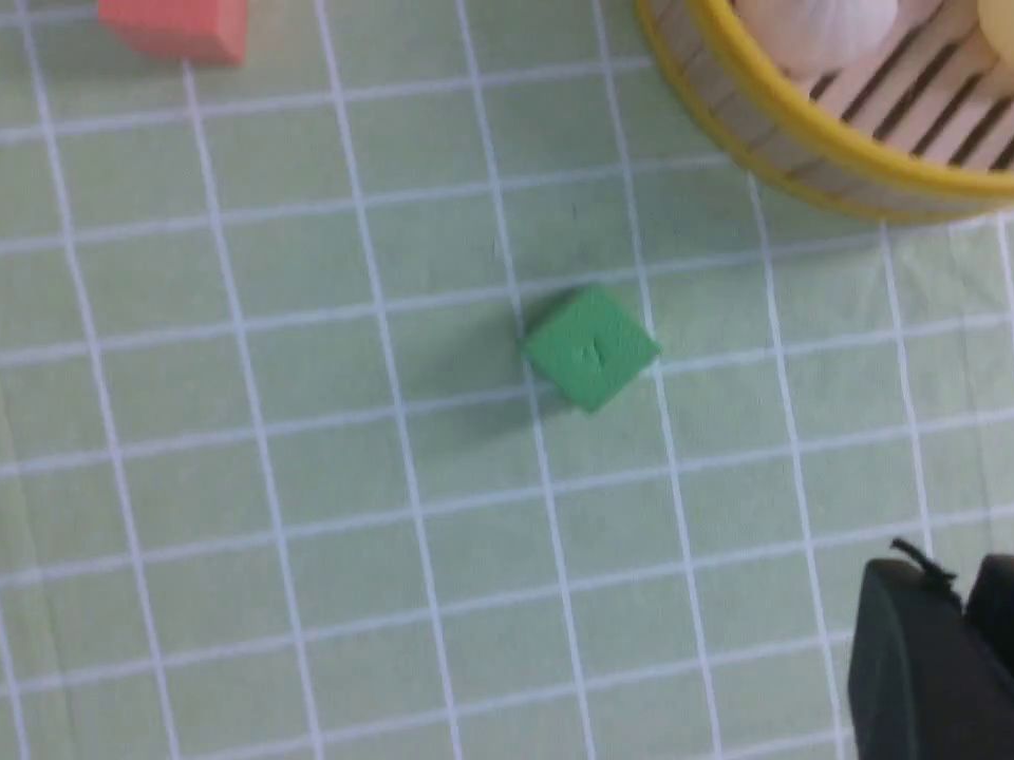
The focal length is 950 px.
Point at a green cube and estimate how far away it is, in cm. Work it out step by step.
Location: (587, 346)
Endpoints: (555, 311), (624, 385)
Size in pixels = sqrt((624 - 555)**2 + (385 - 311)**2) = 101 px
Actual size ~ 3.4 cm
Depth = focal length * actual size / size in pixels = 950 * 3.4 / 101 = 32.0 cm
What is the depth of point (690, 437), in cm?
35.3
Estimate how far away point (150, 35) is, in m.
0.298
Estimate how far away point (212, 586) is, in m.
0.332
